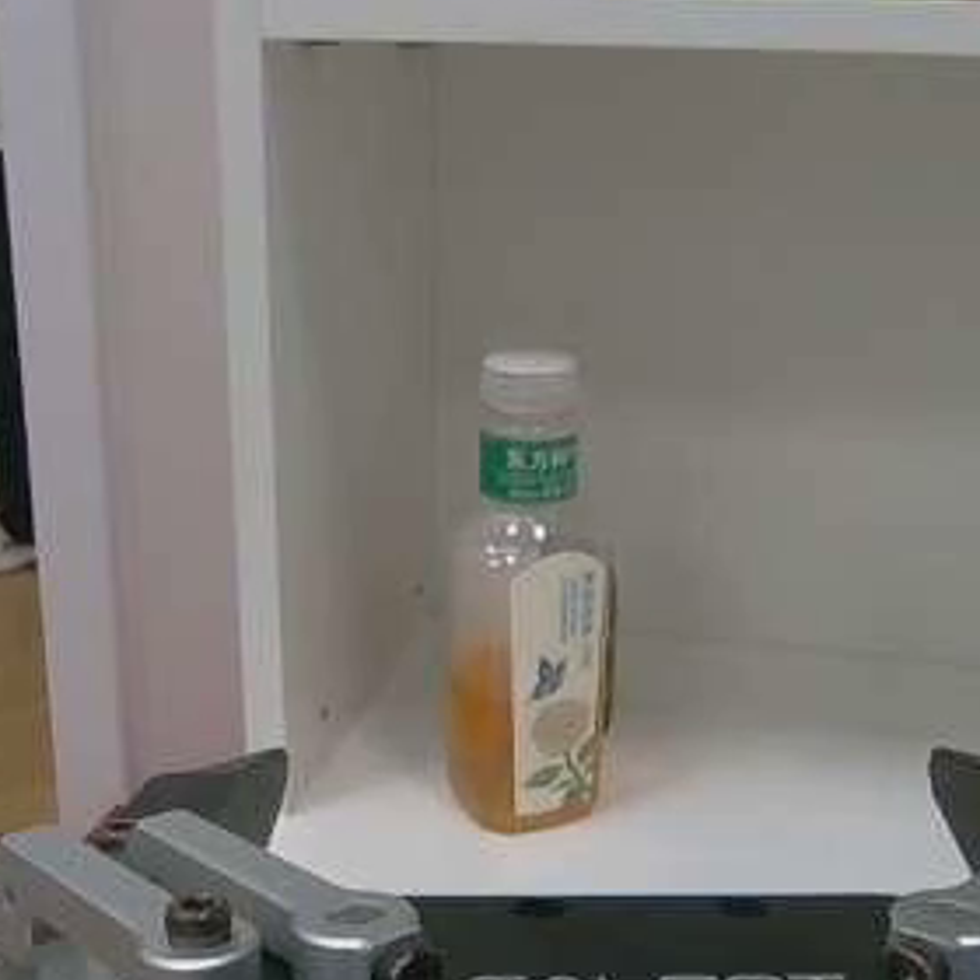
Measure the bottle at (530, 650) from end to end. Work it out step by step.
Real size ≈ 20.7 cm
Edge pixels: (530, 351), (530, 831)
Apparent size = 831 − 351 = 480 px
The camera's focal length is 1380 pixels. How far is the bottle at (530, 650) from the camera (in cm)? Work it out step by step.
Depth = focal length × real size / apparent size = 1380 × 20.7 / 480 = 59.5 cm
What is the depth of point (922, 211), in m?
0.71
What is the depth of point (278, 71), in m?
0.53
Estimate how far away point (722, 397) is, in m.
0.76
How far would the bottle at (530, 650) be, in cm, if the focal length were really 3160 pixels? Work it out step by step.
Depth = focal length × real size / apparent size = 3160 × 20.7 / 480 = 136.3 cm
